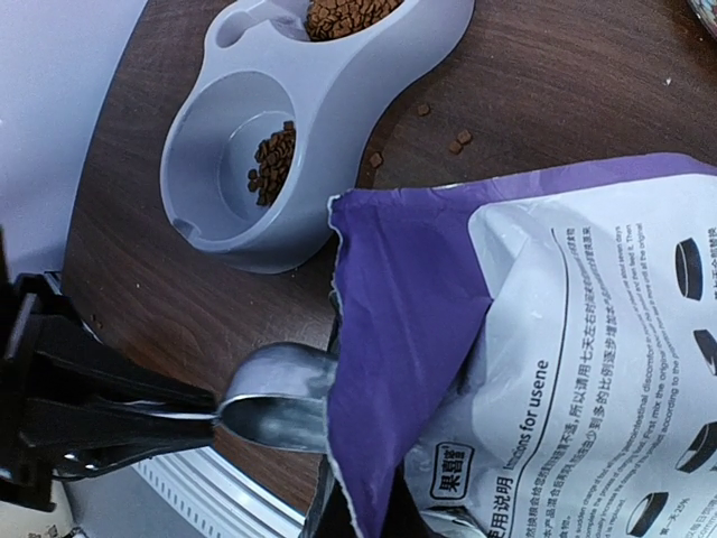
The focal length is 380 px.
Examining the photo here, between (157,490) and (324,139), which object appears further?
(157,490)

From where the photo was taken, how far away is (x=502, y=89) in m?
0.217

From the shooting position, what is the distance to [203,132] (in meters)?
0.274

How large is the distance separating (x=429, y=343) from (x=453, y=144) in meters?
0.175

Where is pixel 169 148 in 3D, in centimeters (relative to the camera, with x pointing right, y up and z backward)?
(-15.1, 9.2, -26.0)

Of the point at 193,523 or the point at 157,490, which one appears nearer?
the point at 193,523

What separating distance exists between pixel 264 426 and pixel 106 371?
0.234 ft

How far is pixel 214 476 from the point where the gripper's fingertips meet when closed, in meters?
0.304

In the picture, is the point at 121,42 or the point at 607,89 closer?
the point at 607,89

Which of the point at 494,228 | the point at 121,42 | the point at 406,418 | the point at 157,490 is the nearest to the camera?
the point at 406,418

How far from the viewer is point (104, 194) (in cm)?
38.1

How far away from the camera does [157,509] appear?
1.159ft

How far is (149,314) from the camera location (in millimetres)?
343

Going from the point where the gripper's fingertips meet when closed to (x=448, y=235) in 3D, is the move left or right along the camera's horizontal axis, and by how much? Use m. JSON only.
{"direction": "right", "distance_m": 0.025}

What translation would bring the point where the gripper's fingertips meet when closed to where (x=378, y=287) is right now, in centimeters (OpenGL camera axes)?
(0.2, 4.9, -0.4)

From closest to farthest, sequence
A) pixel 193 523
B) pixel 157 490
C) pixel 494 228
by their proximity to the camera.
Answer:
pixel 494 228, pixel 193 523, pixel 157 490

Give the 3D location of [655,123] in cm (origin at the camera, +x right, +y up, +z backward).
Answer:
(18.5, 9.0, -17.9)

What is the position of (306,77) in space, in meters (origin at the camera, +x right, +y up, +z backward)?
(-0.035, 0.116, -0.212)

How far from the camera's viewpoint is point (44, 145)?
1.186 ft

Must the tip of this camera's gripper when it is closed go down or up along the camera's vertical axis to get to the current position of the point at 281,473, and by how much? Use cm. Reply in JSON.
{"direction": "down", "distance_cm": 12.0}

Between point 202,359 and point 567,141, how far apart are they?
1.092 feet

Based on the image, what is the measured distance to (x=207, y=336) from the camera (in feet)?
1.017

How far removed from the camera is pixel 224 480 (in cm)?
30.7

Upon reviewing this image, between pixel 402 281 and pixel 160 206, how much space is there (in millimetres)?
322

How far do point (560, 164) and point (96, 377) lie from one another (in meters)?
0.263

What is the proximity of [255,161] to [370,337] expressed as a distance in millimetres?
237

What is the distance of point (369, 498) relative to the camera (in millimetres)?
62
